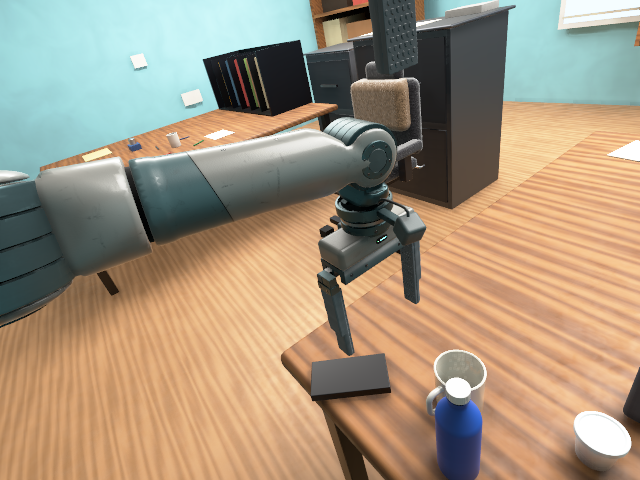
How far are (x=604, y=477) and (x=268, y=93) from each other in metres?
3.298

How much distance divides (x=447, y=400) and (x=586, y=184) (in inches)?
45.53

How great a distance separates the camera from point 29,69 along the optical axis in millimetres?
3727

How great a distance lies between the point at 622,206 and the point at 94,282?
3321 millimetres

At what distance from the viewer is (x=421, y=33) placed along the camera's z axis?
2.274 meters

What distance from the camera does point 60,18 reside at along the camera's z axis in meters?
3.742

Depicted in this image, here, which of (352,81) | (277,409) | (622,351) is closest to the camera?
(622,351)

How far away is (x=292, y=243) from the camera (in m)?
2.800

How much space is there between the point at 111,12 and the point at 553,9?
485.2cm

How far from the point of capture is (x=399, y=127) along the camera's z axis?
2226 millimetres

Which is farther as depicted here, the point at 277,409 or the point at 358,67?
the point at 358,67

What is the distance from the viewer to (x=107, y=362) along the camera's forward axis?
2089 mm

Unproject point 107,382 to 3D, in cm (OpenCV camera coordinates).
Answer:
(-115.4, 77.4, 195.6)

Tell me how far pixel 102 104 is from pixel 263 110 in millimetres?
2079

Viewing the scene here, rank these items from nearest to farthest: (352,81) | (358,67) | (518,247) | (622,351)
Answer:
(622,351)
(518,247)
(358,67)
(352,81)

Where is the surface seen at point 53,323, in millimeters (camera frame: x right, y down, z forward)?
(-1875, 587, 2534)

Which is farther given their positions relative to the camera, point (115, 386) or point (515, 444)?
point (115, 386)

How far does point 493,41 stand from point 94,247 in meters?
2.822

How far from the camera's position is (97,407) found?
182.5 cm

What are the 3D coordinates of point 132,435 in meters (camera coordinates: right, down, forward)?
(-0.858, 0.895, 1.648)

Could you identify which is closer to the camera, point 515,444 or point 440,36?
point 515,444

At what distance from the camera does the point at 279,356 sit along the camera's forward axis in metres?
1.868

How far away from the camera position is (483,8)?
2.343m
